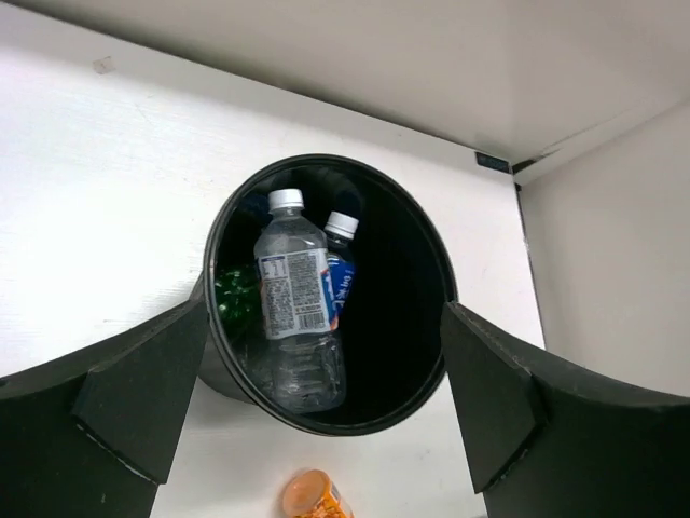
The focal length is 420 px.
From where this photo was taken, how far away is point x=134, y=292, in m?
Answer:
Close to 0.517 meters.
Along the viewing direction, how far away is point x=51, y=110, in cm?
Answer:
Depth: 52.5 centimeters.
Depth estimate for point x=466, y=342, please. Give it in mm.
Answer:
That's 120 millimeters.
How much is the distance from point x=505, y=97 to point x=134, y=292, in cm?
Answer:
I get 68.5 centimeters.
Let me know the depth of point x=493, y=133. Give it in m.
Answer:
It's 0.861 meters away.
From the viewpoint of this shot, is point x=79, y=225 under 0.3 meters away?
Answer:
no
